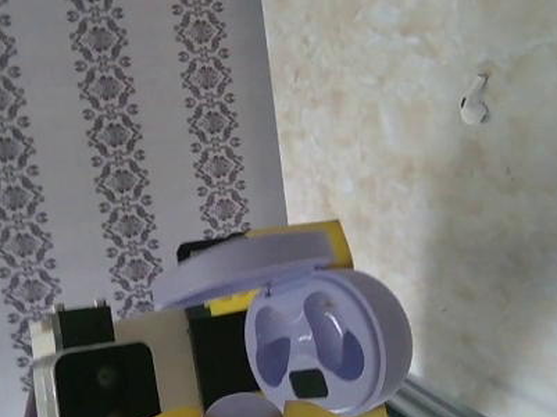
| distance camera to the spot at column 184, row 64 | 72.2 centimeters |
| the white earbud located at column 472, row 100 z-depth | 38.7 centimeters |
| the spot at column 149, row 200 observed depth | 71.8 centimeters |
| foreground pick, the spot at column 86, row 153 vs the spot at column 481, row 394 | the spot at column 481, row 394 |
